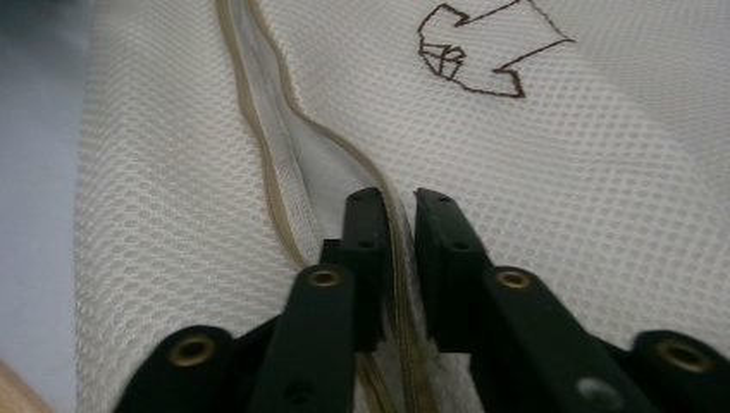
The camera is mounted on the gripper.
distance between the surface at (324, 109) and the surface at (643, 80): 136 mm
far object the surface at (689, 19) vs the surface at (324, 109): the surface at (689, 19)
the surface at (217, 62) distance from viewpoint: 159 mm
